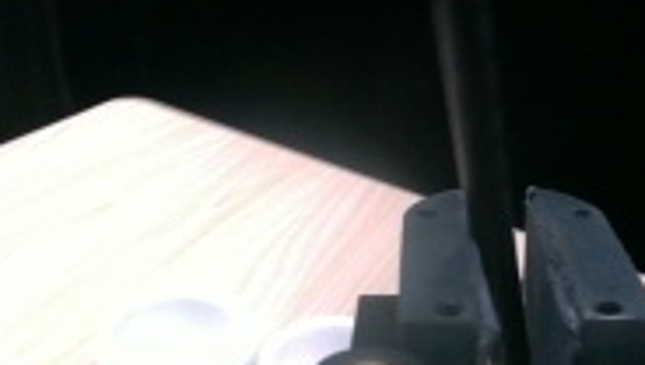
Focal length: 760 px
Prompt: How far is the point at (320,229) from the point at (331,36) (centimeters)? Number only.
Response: 74.5

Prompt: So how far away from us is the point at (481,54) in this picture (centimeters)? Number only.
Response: 7.8

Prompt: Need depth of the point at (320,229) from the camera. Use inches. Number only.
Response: 21.2

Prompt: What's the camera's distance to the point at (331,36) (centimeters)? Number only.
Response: 123.5

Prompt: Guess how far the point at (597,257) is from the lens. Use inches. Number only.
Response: 3.3

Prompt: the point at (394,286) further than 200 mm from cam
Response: Yes.

